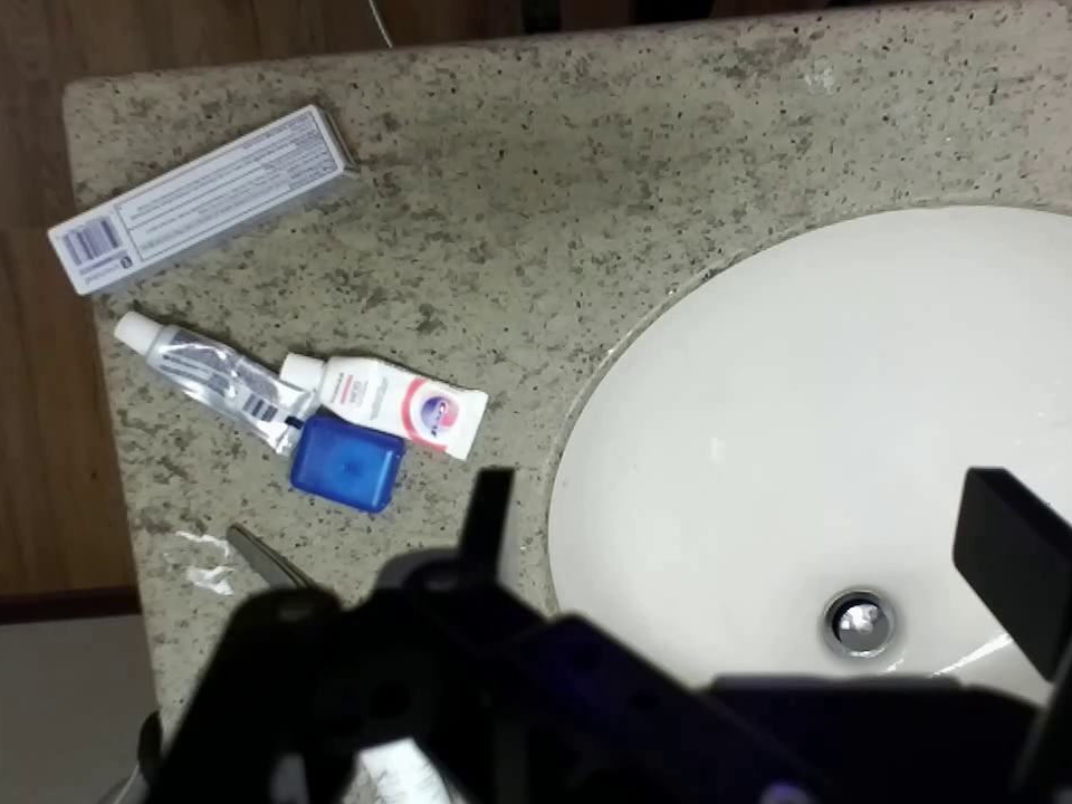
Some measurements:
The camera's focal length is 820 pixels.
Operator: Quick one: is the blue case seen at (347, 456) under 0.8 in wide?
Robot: No
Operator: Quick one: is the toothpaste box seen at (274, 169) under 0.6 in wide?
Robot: No
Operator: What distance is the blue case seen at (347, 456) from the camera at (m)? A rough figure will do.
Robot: Roughly 0.42 m
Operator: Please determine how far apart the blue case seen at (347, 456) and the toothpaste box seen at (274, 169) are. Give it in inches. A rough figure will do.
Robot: Roughly 6 in
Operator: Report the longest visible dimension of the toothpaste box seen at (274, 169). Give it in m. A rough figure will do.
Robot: Roughly 0.15 m
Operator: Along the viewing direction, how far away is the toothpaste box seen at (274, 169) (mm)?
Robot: Roughly 386 mm
